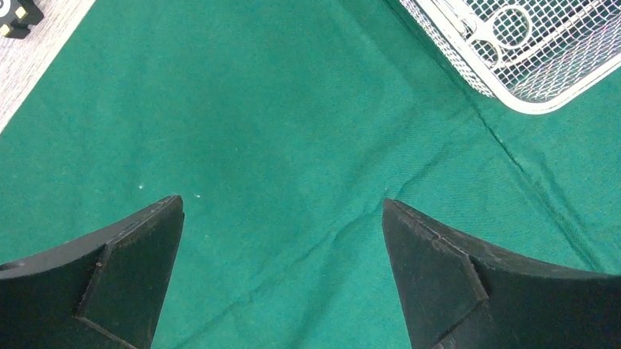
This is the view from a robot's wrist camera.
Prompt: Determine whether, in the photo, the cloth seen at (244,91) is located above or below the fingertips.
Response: above

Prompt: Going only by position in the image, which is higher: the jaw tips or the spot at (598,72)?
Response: the spot at (598,72)

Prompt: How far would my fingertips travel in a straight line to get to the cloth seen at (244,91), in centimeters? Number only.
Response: 17.6

